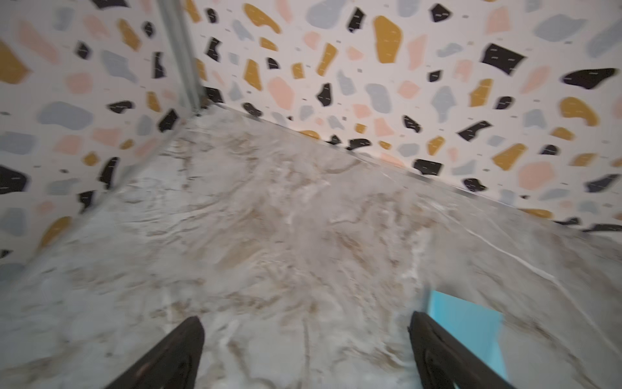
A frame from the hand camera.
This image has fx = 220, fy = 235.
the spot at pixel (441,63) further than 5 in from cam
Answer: Yes.
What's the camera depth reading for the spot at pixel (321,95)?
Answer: 16.6 in.
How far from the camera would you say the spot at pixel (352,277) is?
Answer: 12.3 in.
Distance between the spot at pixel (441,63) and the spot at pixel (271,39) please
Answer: 10.9 in.
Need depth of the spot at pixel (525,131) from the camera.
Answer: 14.0 in.
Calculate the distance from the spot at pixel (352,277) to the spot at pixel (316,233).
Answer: 3.2 in.
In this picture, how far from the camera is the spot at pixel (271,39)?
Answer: 14.9 in.
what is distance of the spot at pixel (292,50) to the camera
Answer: 15.0 in.
